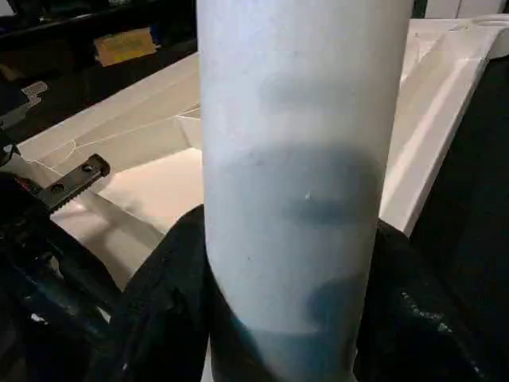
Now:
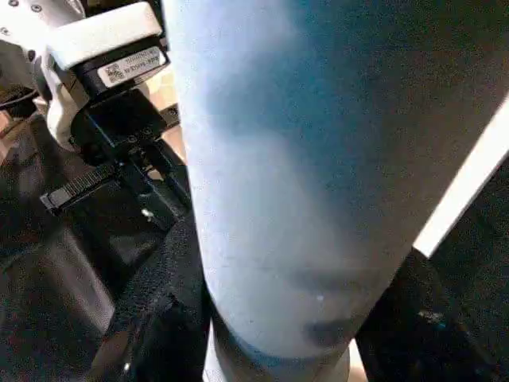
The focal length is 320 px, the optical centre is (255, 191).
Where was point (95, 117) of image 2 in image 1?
out of view
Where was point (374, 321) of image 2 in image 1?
on the gripper
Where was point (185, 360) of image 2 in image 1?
on the gripper
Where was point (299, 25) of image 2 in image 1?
out of view
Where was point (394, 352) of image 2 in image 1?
on the gripper
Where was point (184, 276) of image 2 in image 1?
on the gripper
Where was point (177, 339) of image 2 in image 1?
on the gripper
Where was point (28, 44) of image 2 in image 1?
out of view
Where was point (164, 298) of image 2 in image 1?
on the gripper
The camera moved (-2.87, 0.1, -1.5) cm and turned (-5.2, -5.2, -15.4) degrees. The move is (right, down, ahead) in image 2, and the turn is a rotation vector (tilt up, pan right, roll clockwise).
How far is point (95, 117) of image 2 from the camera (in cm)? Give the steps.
In image 1: out of view, so can't triangulate
Depth ≈ 16.6 cm
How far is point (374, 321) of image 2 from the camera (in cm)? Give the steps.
In image 1: it moves with the camera, so can't triangulate
Depth ≈ 7.4 cm
